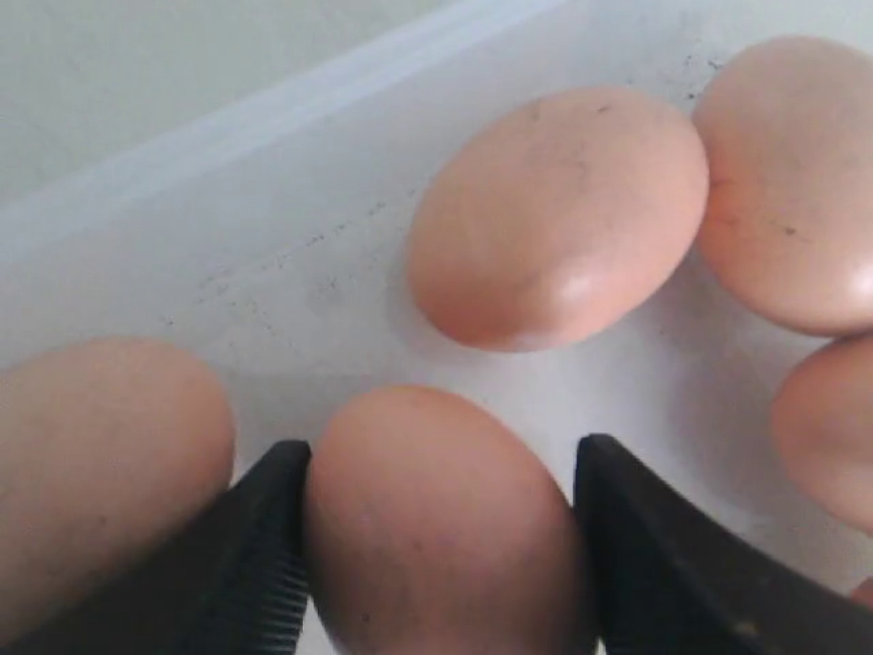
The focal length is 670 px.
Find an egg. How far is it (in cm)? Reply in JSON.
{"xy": [565, 212], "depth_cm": 10.4}
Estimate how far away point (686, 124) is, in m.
0.118
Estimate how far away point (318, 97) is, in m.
0.147
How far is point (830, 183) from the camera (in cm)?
11.6
